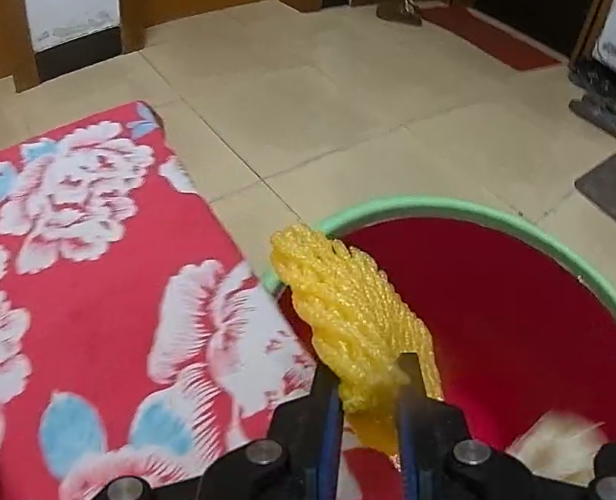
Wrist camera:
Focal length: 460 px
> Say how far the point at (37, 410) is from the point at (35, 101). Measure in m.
About 1.573m
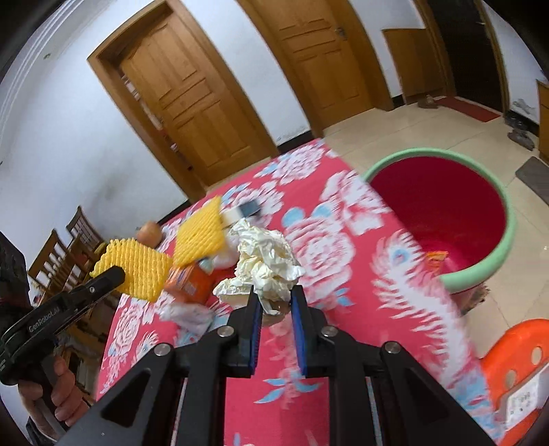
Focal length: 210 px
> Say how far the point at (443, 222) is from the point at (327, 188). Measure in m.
About 0.263m
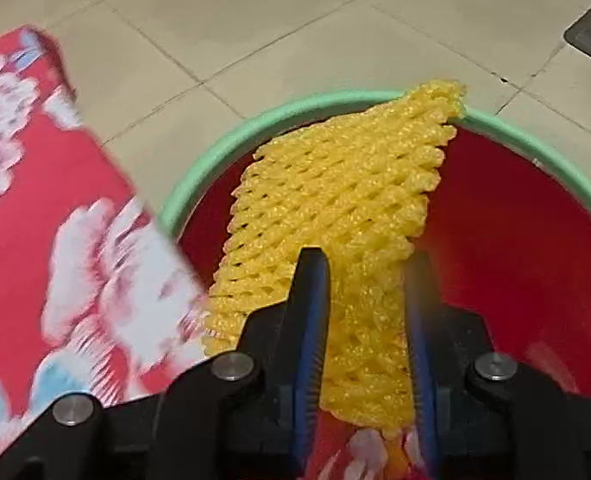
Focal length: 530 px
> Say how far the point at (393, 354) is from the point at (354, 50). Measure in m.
About 1.131m
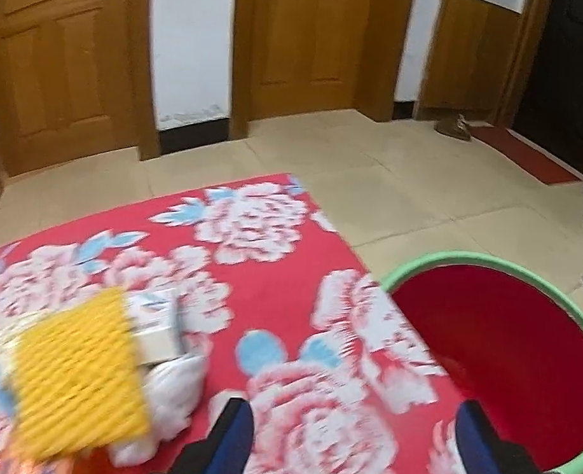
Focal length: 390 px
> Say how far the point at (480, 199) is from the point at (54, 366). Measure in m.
About 1.698m
